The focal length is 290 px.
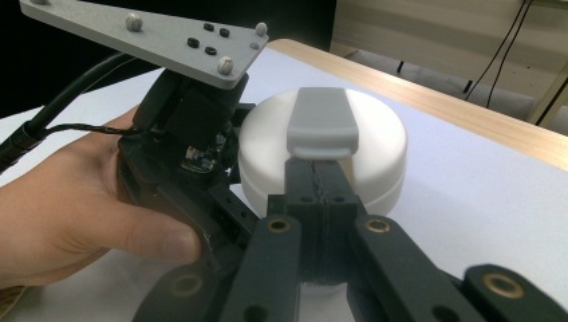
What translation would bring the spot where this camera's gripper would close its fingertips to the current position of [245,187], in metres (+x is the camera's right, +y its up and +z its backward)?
(-0.026, -0.006, -0.023)

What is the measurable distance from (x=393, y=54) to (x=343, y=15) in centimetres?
32.2

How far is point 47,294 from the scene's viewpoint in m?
0.196

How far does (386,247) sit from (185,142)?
0.322 ft

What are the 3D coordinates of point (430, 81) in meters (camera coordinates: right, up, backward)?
(0.890, 0.480, -1.752)

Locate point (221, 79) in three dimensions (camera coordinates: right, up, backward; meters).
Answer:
(-0.021, 0.028, -0.101)

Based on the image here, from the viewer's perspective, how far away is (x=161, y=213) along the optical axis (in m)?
0.124

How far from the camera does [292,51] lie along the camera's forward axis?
21.51 inches

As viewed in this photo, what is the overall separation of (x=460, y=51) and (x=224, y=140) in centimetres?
141.6

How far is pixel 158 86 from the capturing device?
0.376 feet

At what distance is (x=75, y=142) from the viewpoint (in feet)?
0.499

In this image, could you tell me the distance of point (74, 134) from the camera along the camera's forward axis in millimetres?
336

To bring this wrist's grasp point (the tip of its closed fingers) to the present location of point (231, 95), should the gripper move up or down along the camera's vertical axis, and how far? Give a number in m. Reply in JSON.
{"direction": "up", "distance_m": 0.033}

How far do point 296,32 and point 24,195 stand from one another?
113.7 centimetres

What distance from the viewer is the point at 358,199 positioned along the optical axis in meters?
0.084

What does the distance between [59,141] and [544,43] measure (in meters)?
1.468

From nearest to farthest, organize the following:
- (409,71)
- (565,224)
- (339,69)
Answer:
(565,224), (339,69), (409,71)

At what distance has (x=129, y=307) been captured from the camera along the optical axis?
7.42 inches

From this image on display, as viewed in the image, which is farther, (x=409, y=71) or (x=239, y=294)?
(x=409, y=71)

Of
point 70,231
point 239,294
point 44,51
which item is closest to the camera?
point 239,294

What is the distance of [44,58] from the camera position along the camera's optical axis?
23.04 inches

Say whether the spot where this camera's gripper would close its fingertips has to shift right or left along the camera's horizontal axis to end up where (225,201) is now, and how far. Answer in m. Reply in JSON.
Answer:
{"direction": "left", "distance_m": 0.035}

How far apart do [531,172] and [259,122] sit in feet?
0.926

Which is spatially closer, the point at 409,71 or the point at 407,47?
the point at 407,47

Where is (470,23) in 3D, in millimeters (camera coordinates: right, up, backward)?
(750, 549, -1157)

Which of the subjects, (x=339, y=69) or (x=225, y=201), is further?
(x=339, y=69)

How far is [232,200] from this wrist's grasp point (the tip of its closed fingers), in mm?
42
